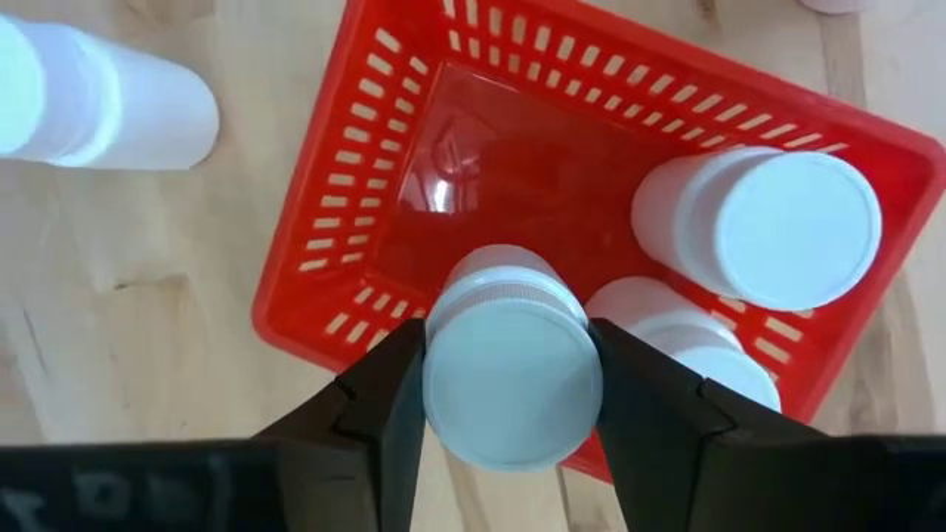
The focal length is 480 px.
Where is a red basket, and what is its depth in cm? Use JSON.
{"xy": [504, 108], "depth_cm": 17.4}
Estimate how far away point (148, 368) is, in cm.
20.6
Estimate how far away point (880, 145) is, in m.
0.117
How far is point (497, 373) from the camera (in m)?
0.092
